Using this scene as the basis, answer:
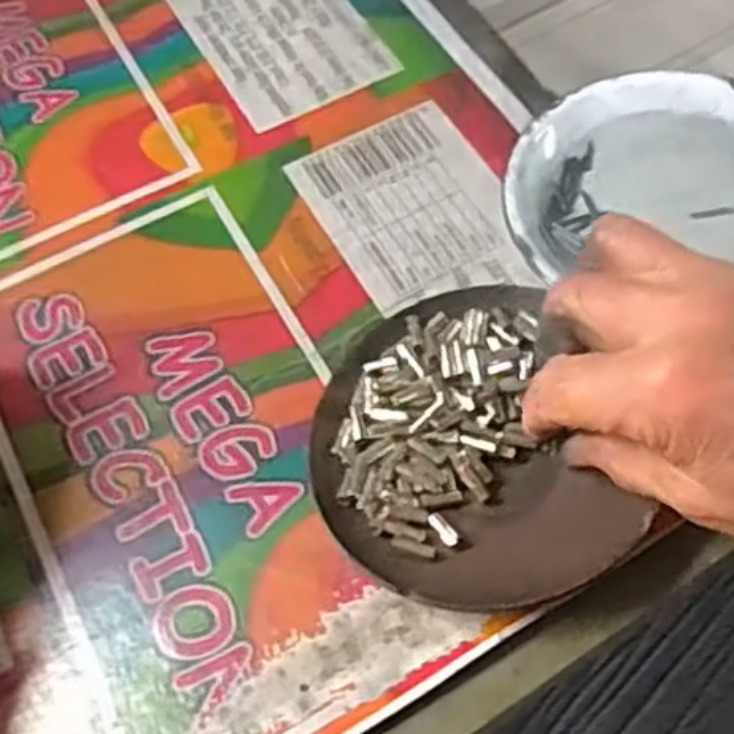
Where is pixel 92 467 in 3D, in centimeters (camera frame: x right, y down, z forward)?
(-8.8, 3.4, 35.0)

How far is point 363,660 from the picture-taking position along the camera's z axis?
0.293m

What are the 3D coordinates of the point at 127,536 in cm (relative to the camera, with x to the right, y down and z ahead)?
(-7.4, 5.5, 33.4)

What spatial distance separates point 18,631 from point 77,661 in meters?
0.023

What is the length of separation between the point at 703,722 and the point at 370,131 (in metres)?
0.270

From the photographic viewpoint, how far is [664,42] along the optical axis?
426 mm

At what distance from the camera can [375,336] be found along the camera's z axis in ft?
1.107

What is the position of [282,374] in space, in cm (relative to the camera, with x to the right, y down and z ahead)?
(-2.7, 0.3, 35.8)

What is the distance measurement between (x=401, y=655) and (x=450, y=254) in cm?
15.6

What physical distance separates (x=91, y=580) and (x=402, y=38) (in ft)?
0.878

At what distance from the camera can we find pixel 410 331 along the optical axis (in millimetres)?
336

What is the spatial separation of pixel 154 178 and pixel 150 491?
0.141m

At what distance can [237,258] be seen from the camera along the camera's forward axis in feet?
1.277

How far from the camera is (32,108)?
457 mm

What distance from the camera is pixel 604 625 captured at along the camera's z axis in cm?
27.8

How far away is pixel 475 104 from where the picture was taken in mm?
416

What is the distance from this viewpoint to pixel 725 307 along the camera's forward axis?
23.7 cm
